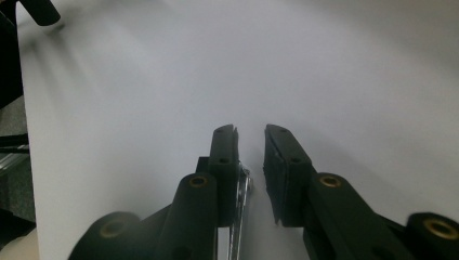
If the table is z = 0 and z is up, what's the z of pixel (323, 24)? Approximately 0mm
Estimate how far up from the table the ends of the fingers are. Approximately 20mm
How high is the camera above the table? Approximately 122mm
